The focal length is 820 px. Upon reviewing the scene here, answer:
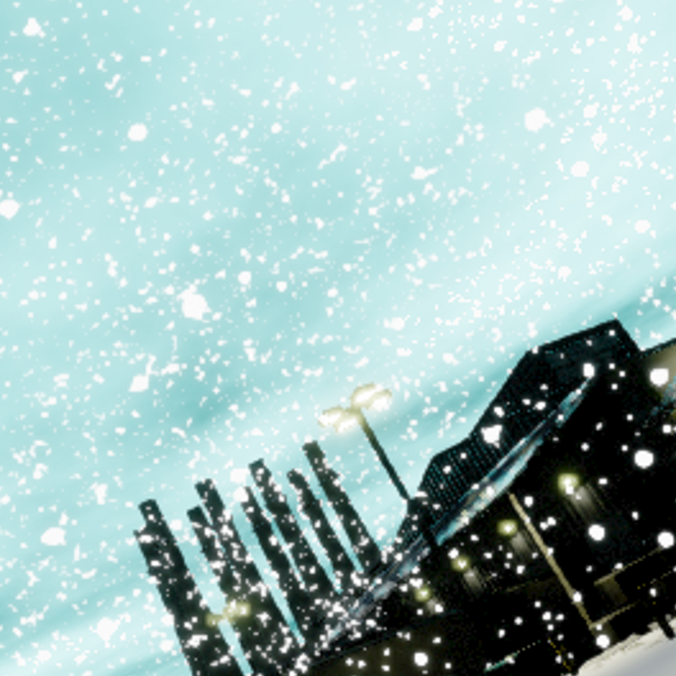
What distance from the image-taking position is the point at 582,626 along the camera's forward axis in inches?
1278

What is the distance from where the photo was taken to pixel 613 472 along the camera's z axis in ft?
98.0

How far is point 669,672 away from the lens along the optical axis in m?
12.3

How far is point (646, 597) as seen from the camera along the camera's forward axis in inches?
664

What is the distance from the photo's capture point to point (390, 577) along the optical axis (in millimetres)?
38518

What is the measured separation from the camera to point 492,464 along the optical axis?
35747 millimetres

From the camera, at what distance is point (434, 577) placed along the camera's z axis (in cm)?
4234

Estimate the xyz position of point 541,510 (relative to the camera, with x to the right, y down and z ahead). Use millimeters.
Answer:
(8374, 7445, 33709)

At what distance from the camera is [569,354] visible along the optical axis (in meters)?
33.7

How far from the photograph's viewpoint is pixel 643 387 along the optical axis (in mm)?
29306
